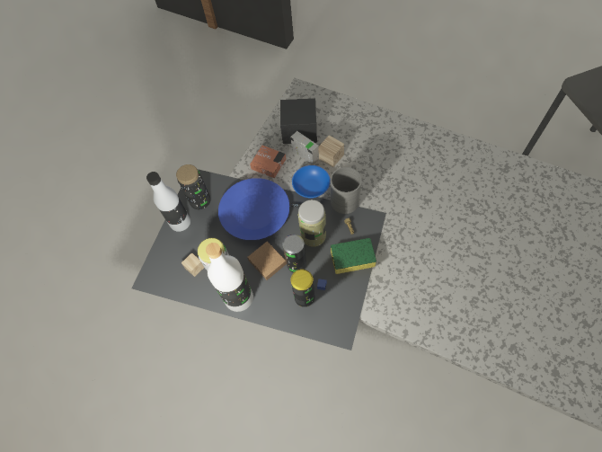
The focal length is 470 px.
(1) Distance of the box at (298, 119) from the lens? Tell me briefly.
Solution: About 1.38 metres from the camera.
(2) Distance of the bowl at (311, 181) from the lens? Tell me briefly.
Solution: About 1.38 metres from the camera.
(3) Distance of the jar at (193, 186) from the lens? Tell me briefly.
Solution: About 1.25 metres from the camera.
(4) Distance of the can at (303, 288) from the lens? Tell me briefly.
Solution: About 1.09 metres from the camera.
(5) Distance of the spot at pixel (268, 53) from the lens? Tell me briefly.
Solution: About 2.59 metres from the camera.
